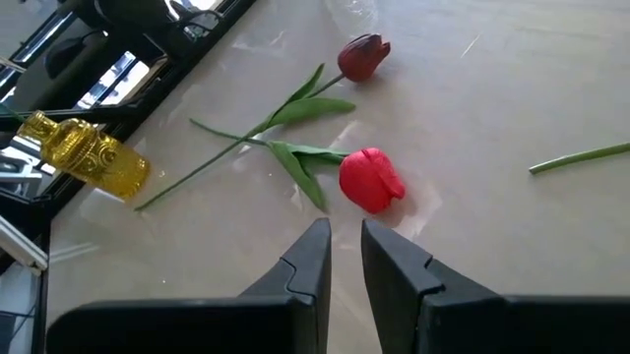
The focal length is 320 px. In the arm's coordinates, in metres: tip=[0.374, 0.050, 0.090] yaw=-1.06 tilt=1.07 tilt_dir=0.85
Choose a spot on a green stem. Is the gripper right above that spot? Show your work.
Green stem: at (583, 156)
Spot straight below the gripper: (432, 296)
Offset right in the picture ≈ 0.095 m
Offset up in the picture ≈ 0.060 m
Picture right, in the arm's axes = (cos(yaw), sin(yaw)) = (cos(-1.06), sin(-1.06)) = (0.489, -0.872)
Picture up, in the arm's axes = (-sin(yaw), cos(yaw)) = (0.872, 0.489)
Move = offset right × picture right + offset up × picture up = 0.095 × (0.489, -0.872) + 0.060 × (0.872, 0.489) = (0.099, -0.053) m
Target = tip + move = (0.374, 0.050) + (0.099, -0.053) = (0.473, -0.003) m
Length of the move = √(0.099² + (-0.053)²) = 0.112 m
Lined up (within 0.02 m)? 0.112 ≥ 0.02, so no
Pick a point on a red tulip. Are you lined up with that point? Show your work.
Red tulip: at (370, 183)
Spot straight below the gripper: (432, 296)
Offset right in the picture ≈ -0.018 m
Offset up in the picture ≈ 0.068 m
Picture right, in the arm's axes = (cos(yaw), sin(yaw)) = (cos(-1.06), sin(-1.06)) = (0.489, -0.872)
Picture up, in the arm's axes = (-sin(yaw), cos(yaw)) = (0.872, 0.489)
Move = offset right × picture right + offset up × picture up = -0.018 × (0.489, -0.872) + 0.068 × (0.872, 0.489) = (0.050, 0.049) m
Target = tip + move = (0.374, 0.050) + (0.050, 0.049) = (0.424, 0.099) m
Length of the move = √(0.050² + 0.049²) = 0.070 m
Lined up (within 0.02 m)? 0.070 ≥ 0.02, so no
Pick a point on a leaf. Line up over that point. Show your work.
Leaf: at (305, 180)
Spot straight below the gripper: (432, 296)
Offset right in the picture ≈ -0.080 m
Offset up in the picture ≈ 0.101 m
Picture right, in the arm's axes = (cos(yaw), sin(yaw)) = (cos(-1.06), sin(-1.06)) = (0.489, -0.872)
Picture up, in the arm's axes = (-sin(yaw), cos(yaw)) = (0.872, 0.489)
Move = offset right × picture right + offset up × picture up = -0.080 × (0.489, -0.872) + 0.101 × (0.872, 0.489) = (0.049, 0.119) m
Target = tip + move = (0.374, 0.050) + (0.049, 0.119) = (0.423, 0.169) m
Length of the move = √(0.049² + 0.119²) = 0.129 m
Lined up before the move (within 0.02 m)? 0.129 ≥ 0.02, so no
